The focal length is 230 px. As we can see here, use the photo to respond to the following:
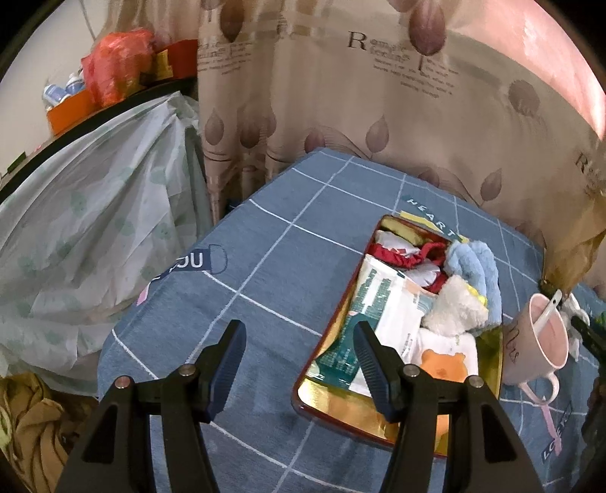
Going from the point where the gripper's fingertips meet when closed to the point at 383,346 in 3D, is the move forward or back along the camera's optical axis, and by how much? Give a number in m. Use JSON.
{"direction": "back", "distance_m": 0.039}

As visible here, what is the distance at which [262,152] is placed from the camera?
62.0cm

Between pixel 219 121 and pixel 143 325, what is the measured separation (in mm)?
475

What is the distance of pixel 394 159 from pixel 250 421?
1.752 ft

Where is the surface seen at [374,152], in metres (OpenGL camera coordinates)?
(0.172, 0.248, -0.468)

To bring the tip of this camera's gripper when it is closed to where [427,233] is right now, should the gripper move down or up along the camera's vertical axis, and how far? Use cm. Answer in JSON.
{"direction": "up", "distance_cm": 7.0}

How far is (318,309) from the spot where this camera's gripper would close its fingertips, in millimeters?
109

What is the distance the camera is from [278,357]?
20.0cm

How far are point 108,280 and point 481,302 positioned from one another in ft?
2.528

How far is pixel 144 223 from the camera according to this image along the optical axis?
0.516m

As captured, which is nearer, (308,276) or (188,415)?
(188,415)

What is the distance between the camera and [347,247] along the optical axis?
299mm

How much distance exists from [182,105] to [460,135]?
0.708 metres

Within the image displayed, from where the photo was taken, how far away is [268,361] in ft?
0.642

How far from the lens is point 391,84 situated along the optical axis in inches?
13.26

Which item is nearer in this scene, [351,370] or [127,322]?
[351,370]

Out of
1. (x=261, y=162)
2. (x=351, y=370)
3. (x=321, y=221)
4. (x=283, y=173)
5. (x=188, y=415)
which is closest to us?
(x=188, y=415)

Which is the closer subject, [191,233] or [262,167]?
[262,167]

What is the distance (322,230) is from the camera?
31.5cm

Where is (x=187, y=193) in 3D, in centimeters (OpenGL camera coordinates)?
(-33.3, 20.3, -61.6)

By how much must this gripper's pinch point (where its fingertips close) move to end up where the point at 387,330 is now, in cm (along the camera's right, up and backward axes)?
(7.4, -2.3, -4.7)

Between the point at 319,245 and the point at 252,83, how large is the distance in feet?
1.576

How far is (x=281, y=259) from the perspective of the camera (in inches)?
10.86

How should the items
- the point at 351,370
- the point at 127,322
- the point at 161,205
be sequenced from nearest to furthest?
1. the point at 351,370
2. the point at 127,322
3. the point at 161,205

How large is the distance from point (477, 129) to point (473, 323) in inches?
15.80

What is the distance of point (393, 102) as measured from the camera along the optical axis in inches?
14.39

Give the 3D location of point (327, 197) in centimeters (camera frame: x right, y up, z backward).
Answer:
(4.6, 10.3, -36.6)
